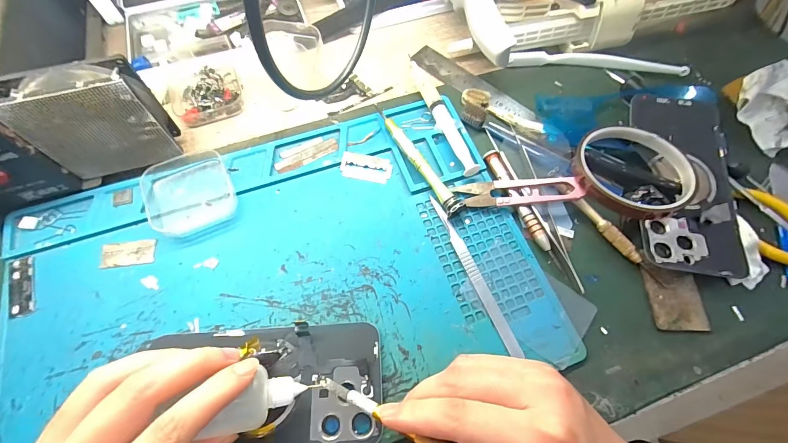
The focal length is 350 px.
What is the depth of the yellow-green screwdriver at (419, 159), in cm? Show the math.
Edge pixels: (376, 105), (455, 213)
Actual size parallel to the image plane ≈ 11.4 cm
Apparent size = √((455 - 376)² + (213 - 105)²) = 134 px
Depth = focal length · actual size / apparent size = 350 · 11.4 / 134 = 29.8 cm
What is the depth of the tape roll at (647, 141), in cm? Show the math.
Edge pixels: (573, 172), (695, 172)
Actual size parallel to the image plane ≈ 9.4 cm
Apparent size = 695 - 573 = 122 px
Depth = focal length · actual size / apparent size = 350 · 9.4 / 122 = 27.0 cm
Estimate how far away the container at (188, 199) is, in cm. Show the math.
Edge pixels: (144, 211), (231, 179)
Actual size parallel to the image plane ≈ 7.4 cm
Apparent size = √((231 - 144)² + (211 - 179)²) = 93 px
Depth = focal length · actual size / apparent size = 350 · 7.4 / 93 = 27.8 cm
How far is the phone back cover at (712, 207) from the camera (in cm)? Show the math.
Edge pixels: (666, 97), (698, 274)
Actual size parallel to the image plane ≈ 14.5 cm
Apparent size = √((698 - 666)² + (274 - 97)²) = 180 px
Depth = focal length · actual size / apparent size = 350 · 14.5 / 180 = 28.2 cm
